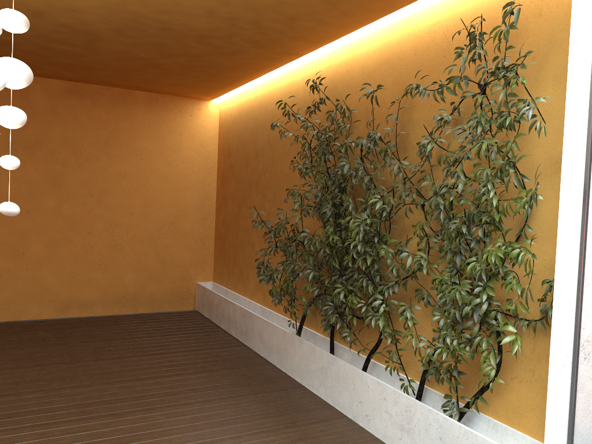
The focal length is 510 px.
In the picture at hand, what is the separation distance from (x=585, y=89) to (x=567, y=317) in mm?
1019

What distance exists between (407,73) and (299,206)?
1.27 m

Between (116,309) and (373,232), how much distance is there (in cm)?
459

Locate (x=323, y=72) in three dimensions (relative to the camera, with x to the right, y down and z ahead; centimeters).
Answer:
(26, -140, 479)

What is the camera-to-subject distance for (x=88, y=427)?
11.5ft

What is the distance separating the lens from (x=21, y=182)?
20.5 feet

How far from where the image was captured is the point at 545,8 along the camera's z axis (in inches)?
108

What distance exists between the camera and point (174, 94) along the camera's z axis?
6.98m

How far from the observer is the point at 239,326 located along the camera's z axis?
586 centimetres

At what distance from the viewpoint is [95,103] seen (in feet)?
21.6

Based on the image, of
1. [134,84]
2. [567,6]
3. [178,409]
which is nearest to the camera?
[567,6]

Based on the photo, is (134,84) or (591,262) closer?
(591,262)

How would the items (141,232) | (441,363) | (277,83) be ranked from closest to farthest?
(441,363) < (277,83) < (141,232)

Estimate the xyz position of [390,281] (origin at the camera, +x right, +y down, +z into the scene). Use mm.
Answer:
(709, 445, 3848)

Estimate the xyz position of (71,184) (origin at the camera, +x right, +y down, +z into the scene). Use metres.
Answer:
(-2.85, -0.47, 6.52)

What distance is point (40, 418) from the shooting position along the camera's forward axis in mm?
3597

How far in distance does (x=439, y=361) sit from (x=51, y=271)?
5.20 m

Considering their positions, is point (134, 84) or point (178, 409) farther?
point (134, 84)

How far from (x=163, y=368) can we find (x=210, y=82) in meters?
3.36

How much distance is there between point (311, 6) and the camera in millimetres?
3643

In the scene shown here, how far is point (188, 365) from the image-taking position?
487 cm

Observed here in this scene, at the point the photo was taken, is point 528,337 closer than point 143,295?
Yes

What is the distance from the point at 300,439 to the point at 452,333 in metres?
1.38
